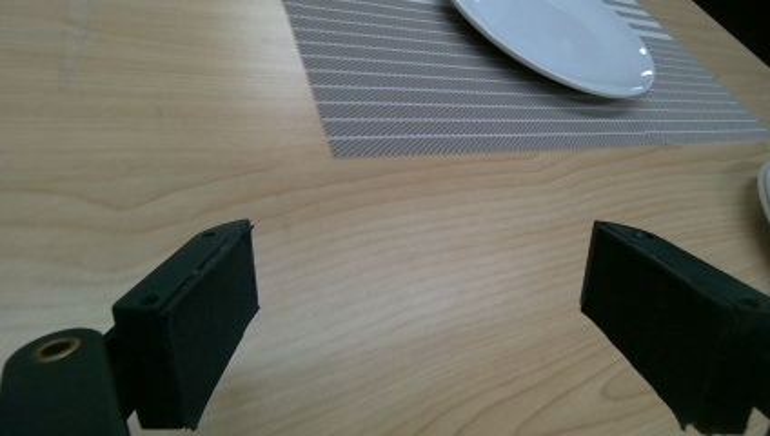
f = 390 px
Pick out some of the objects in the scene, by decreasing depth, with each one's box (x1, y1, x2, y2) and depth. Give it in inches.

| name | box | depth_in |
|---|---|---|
| white plate | [452, 0, 656, 98] | 14.0 |
| gray striped placemat | [283, 0, 770, 158] | 9.3 |

